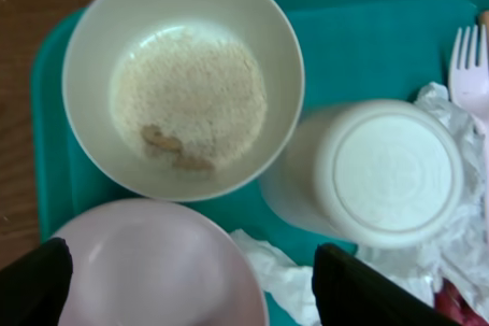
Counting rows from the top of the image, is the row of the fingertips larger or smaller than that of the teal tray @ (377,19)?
larger
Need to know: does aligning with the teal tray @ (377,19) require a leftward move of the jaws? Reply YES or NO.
NO
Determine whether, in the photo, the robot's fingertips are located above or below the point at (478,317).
above
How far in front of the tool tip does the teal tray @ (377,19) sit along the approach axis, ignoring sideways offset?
154 millimetres
